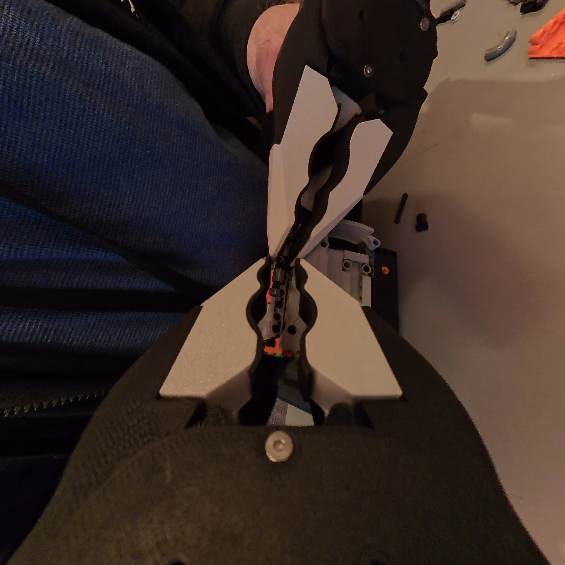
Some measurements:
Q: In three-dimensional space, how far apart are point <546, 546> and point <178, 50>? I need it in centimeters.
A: 41.0
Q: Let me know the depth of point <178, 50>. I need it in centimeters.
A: 20.3
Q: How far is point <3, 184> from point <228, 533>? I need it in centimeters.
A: 18.6
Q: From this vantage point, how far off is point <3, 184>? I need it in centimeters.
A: 12.4
